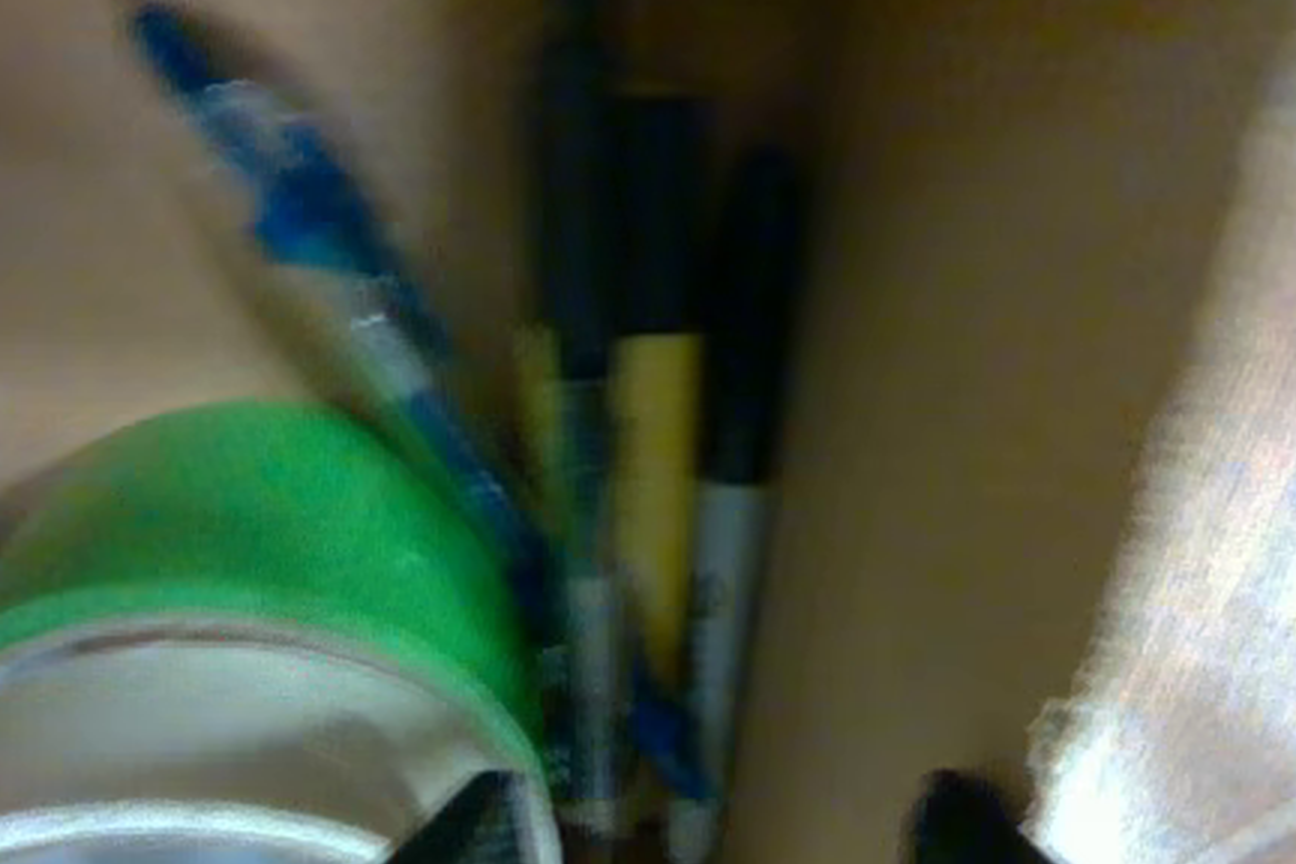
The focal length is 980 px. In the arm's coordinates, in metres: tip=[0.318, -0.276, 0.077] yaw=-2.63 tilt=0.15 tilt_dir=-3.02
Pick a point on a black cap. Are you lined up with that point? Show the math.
Black cap: pixel (757, 265)
Spot straight below the gripper: (670, 467)
Gap right in the picture ≈ 0.015 m
Gap up in the picture ≈ 0.031 m
Picture right, in the arm's axes = (cos(yaw), sin(yaw)) = (cos(-2.63), sin(-2.63)) = (-0.872, -0.490)
Picture up, in the arm's axes = (-sin(yaw), cos(yaw)) = (0.490, -0.872)
Move = gap right × picture right + gap up × picture up = 0.015 × (-0.872, -0.490) + 0.031 × (0.490, -0.872) = (0.002, -0.034) m
New position = tip + move = (0.318, -0.276) + (0.002, -0.034) = (0.320, -0.310) m
Distance to move = √(0.002² + (-0.034)²) = 0.034 m
Lined up (within 0.02 m)? 0.034 ≥ 0.02, so no
